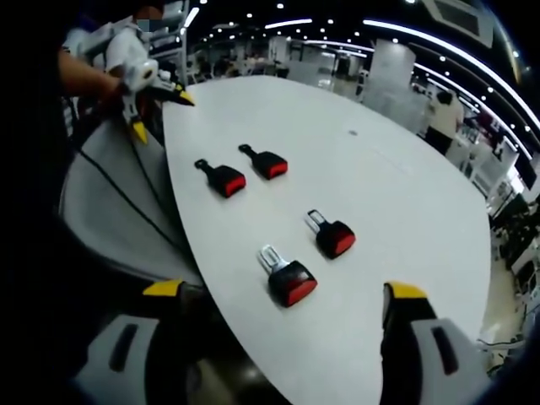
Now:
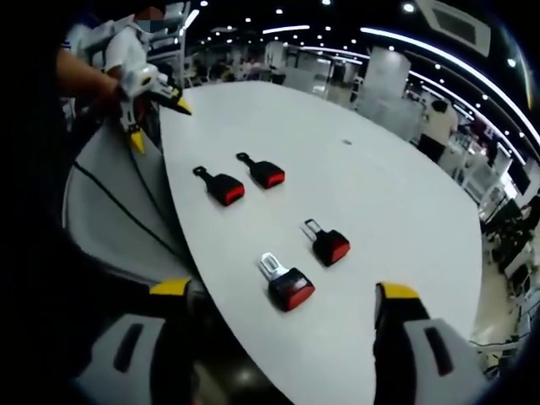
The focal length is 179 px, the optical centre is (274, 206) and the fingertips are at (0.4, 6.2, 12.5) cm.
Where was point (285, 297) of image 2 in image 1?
[286, 291]
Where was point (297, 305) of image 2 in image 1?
[298, 300]
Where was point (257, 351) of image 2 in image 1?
[257, 349]
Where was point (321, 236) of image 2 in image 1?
[324, 227]
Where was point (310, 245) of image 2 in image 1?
[313, 237]
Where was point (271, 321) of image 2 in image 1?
[271, 316]
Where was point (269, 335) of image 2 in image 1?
[269, 332]
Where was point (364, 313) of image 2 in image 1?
[369, 310]
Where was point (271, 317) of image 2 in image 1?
[271, 313]
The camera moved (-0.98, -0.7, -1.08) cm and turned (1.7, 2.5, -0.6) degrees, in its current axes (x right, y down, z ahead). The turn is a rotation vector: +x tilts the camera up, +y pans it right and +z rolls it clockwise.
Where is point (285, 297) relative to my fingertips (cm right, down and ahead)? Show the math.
In image 1: (286, 291)
Lens distortion: small
Without the rotation = (286, 291) rotated by (-1.7, -2.5, 0.6) degrees = (277, 298)
Parallax in x = 277 - 285 = -8 px, too small to triangulate
Depth ≈ 20.1 cm
Right of the camera ≈ 1.4 cm
Down from the camera ≈ 11.2 cm
From the fingertips = (right, down, depth) - fingertips = (1.4, 11.2, 20.1) - (0.4, 6.2, 12.5) = (1.0, 5.0, 7.6) cm
Between the fingers? no
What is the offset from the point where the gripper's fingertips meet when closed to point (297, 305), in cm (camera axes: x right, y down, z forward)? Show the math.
In image 1: (298, 300)
Lens distortion: too large to triangulate
Depth ≈ 20.9 cm
Right of the camera ≈ 3.0 cm
Down from the camera ≈ 13.1 cm
From the fingertips = (right, down, depth) - fingertips = (3.0, 13.1, 20.9) - (0.4, 6.2, 12.5) = (2.6, 6.9, 8.4) cm
Between the fingers? no
